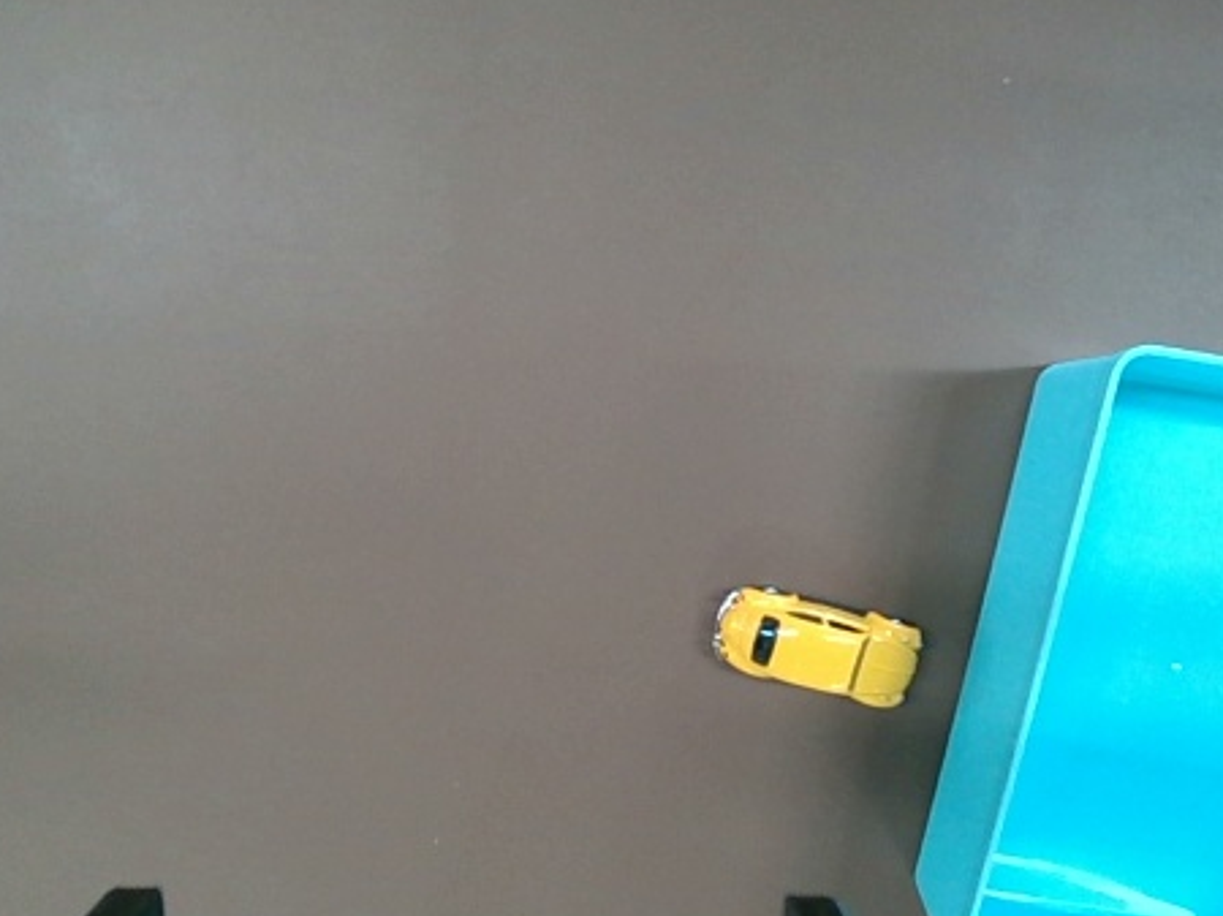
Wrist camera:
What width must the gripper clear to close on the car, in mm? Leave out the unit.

45

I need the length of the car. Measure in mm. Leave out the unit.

108

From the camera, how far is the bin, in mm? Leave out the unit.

574

